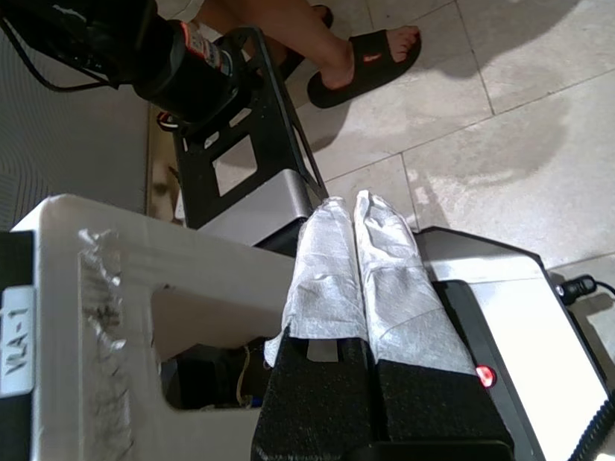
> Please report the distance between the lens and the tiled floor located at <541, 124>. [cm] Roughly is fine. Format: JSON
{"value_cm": 104}
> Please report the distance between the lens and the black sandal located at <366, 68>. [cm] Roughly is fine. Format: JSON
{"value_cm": 127}
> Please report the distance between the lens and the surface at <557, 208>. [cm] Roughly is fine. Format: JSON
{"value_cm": 97}
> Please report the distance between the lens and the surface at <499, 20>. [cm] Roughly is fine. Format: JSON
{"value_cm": 120}
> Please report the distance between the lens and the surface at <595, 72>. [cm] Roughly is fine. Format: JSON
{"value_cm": 102}
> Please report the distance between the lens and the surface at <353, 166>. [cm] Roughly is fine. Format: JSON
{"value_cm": 127}
